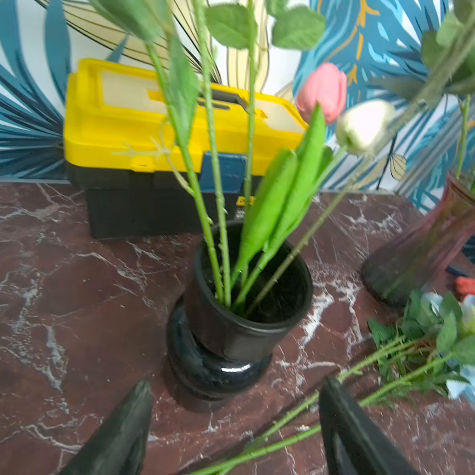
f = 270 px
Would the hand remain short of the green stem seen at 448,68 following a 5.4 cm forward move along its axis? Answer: Yep
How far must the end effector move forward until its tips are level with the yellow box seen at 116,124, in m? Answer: 0.235 m
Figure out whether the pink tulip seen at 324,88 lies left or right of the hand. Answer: Right
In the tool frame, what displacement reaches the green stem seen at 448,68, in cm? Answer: 13.4 cm right, then 10.1 cm up, then 13.2 cm forward
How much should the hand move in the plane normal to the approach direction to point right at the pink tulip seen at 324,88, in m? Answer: 0.070 m right, then 0.091 m up
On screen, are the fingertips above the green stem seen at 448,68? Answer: Nope
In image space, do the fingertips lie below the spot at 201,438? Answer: Nope
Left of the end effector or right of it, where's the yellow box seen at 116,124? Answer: Left
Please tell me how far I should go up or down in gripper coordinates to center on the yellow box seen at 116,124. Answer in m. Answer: 0.061 m up
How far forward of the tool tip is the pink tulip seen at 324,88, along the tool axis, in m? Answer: 0.174 m
